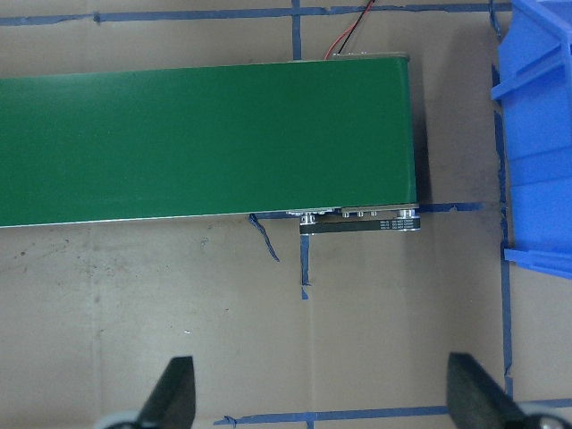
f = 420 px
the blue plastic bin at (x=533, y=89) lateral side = Right
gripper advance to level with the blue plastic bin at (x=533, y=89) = 28.3 centimeters
